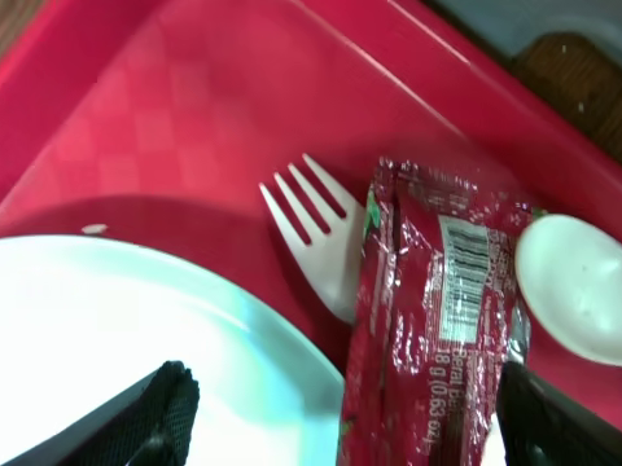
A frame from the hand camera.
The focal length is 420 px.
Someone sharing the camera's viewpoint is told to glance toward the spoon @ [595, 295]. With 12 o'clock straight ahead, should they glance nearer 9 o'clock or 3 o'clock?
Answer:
3 o'clock
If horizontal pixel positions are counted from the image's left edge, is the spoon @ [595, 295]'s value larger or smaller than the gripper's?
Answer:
larger
